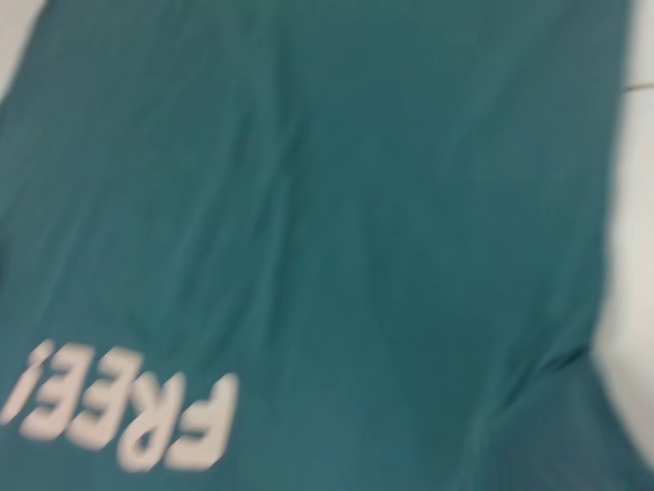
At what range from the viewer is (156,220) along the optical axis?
42.5 cm

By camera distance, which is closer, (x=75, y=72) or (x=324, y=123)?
(x=324, y=123)

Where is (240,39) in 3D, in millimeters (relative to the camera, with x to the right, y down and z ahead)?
(-69, -158, 470)

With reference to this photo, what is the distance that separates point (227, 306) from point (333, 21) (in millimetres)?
214

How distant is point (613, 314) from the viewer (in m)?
0.281

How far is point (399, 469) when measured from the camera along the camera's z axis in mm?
288

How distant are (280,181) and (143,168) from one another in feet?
0.396

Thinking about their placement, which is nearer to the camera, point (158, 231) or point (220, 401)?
point (220, 401)

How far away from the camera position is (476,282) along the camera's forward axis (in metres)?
0.312

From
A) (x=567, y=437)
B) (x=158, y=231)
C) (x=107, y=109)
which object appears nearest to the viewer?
(x=567, y=437)

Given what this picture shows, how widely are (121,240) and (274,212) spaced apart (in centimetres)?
12.0

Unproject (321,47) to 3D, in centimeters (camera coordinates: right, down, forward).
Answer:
(-0.8, -13.9, 43.1)

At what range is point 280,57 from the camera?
0.443 meters

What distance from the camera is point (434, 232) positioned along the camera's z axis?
0.334 m

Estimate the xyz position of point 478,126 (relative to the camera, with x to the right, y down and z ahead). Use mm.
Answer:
(83, -69, 352)

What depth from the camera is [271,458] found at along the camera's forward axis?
317mm

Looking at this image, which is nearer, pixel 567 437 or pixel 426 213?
pixel 567 437

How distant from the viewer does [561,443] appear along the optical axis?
26.6cm

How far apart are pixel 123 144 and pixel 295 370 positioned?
9.67 inches

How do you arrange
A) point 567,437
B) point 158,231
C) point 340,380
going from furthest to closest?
point 158,231 → point 340,380 → point 567,437

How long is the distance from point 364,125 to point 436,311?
0.442ft

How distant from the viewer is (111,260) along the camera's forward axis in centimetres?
42.6

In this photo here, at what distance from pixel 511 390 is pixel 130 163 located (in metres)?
0.319
